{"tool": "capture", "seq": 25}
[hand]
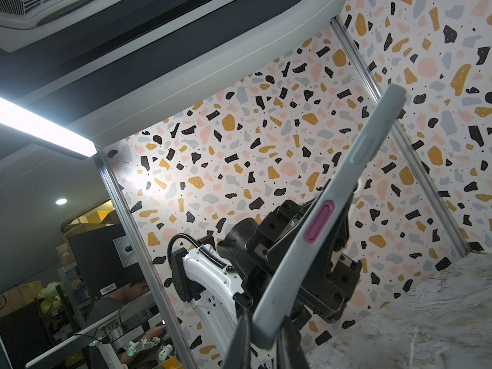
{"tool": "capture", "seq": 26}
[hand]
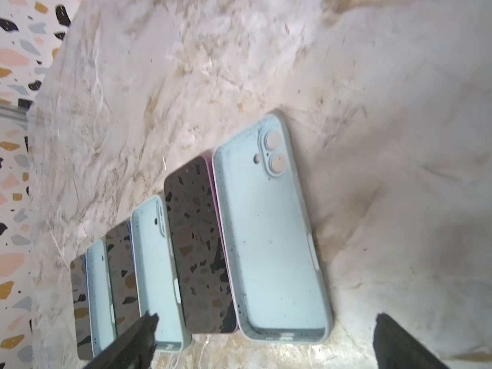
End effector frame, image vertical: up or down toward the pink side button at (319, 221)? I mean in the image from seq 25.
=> Up.
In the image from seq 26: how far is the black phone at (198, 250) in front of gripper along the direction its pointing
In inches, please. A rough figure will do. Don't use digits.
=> Four inches.
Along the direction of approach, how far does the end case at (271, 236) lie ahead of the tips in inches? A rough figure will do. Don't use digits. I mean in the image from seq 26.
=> Three inches.
